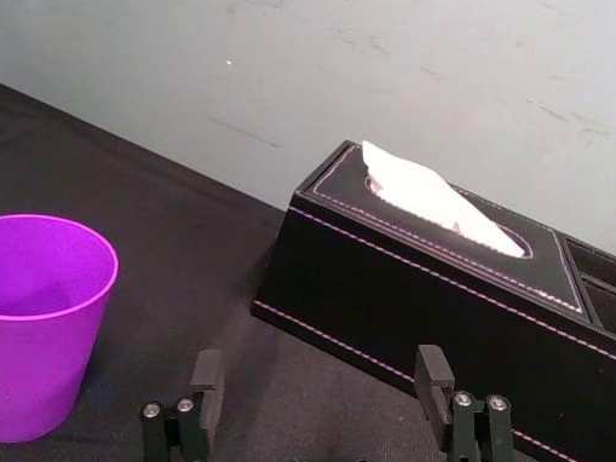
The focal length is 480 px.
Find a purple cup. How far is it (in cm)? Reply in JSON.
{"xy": [22, 282], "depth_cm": 21.3}
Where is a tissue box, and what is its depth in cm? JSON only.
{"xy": [559, 329], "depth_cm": 24.6}
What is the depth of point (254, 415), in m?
0.250
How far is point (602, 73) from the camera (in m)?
0.535
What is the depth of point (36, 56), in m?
0.787
